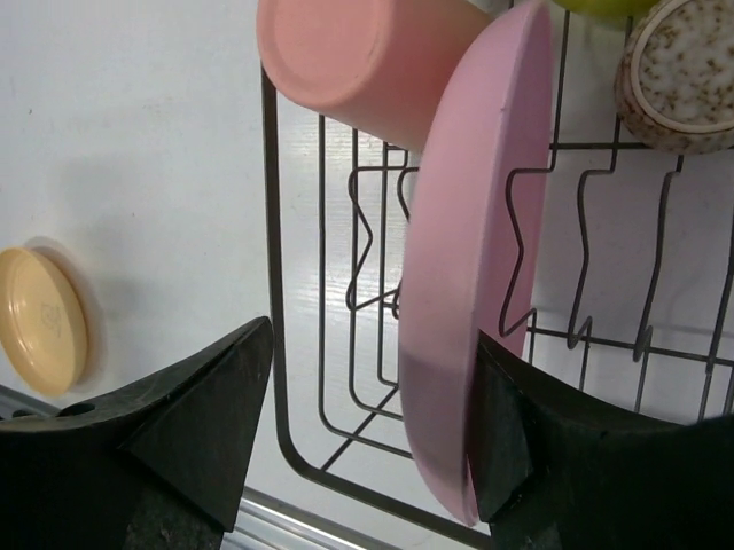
the round pink plastic plate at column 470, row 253 left/right of gripper:
right
the round pink plastic plate observed depth:
102 mm
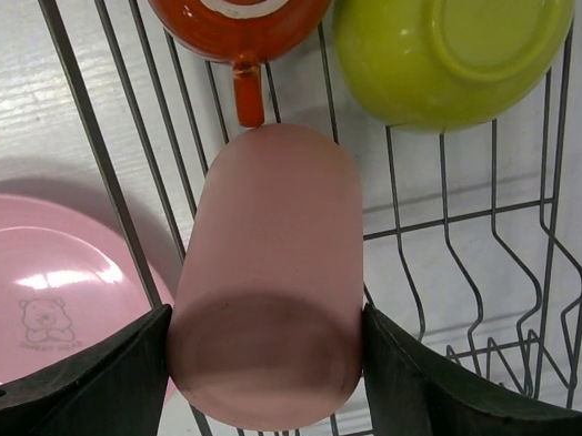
the red-brown mug left/right of gripper:
left
the red-brown mug observed depth:
171 mm
